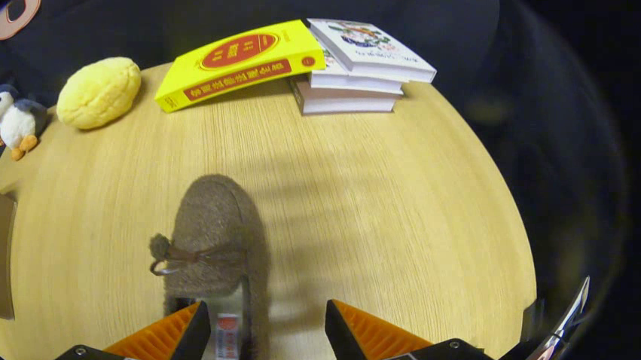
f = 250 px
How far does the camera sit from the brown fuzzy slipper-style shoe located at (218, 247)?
The brown fuzzy slipper-style shoe located at (218, 247) sits about 16.1 centimetres away.

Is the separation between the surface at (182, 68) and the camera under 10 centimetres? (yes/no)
No.

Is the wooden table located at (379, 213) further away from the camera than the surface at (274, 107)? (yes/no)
No.

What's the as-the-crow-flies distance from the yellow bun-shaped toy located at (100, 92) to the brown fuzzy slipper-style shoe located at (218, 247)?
I get 35.5 centimetres.

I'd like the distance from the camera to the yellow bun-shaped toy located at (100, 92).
It's about 24.8 centimetres away.

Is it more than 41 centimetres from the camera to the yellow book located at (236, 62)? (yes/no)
No.

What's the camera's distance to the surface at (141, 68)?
46.6 centimetres, roughly.

